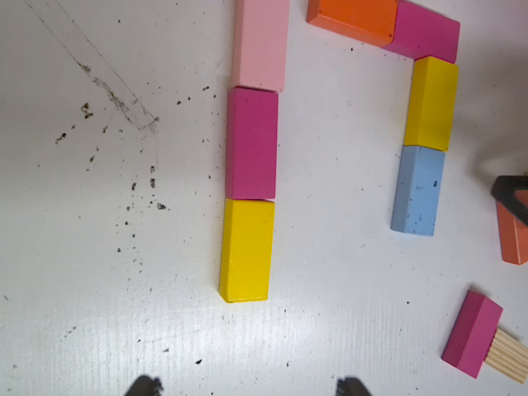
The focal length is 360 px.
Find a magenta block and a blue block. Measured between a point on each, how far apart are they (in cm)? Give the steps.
Magenta block: at (253, 105), depth ≈ 21.2 cm
Blue block: at (422, 161), depth ≈ 26.1 cm
Difference in the image plane ≈ 12.6 cm
Depth difference = 26.1 - 21.2 = 4.9 cm
Total distance = sqrt(difference in the image plane^2 + depth difference^2) = sqrt(12.6^2 + 4.9^2) = 13.5 cm
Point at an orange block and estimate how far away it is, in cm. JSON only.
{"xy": [354, 9], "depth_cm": 23.2}
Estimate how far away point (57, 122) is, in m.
0.19
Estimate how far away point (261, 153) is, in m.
0.21
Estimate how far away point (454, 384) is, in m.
0.31
